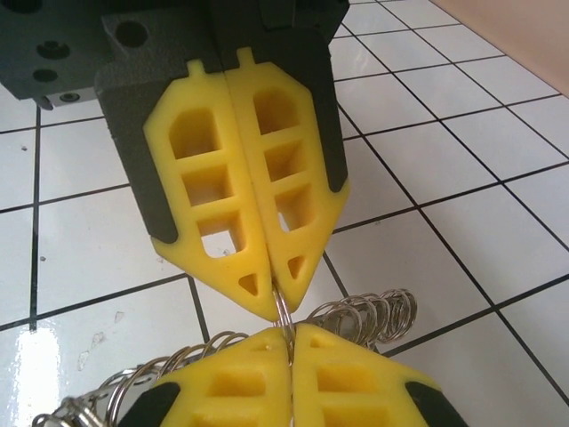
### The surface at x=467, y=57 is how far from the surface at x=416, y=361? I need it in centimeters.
Around 44.7 cm.

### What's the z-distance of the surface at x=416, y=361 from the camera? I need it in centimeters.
The surface at x=416, y=361 sits about 22.7 cm away.

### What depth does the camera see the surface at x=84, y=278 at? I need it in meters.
I'd estimate 0.242 m.

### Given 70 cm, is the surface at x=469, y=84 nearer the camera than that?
Yes.

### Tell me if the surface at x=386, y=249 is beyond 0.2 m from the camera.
Yes.

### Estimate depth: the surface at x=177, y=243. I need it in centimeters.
About 8.0 cm from the camera.

